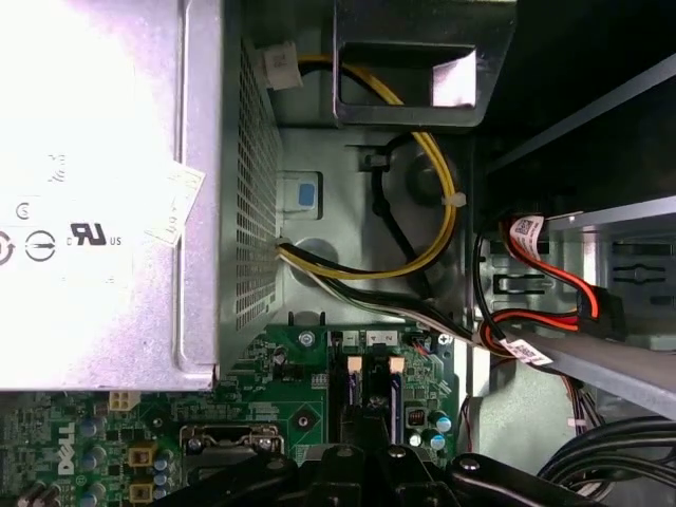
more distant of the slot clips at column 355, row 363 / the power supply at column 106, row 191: slot clips
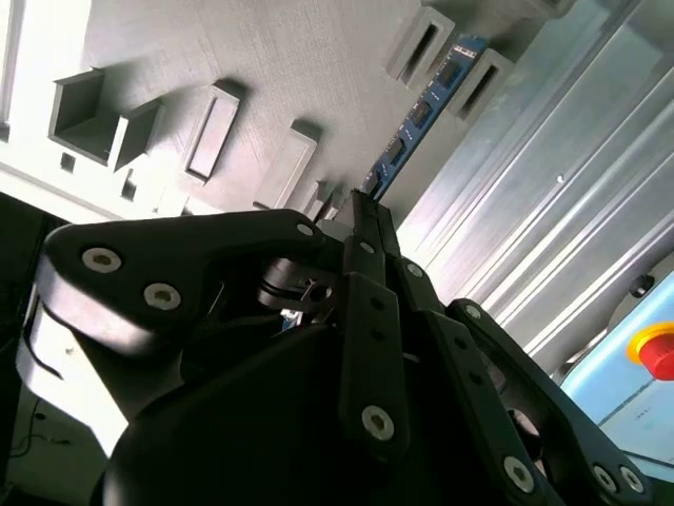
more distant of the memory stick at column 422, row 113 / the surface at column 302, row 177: surface at column 302, row 177
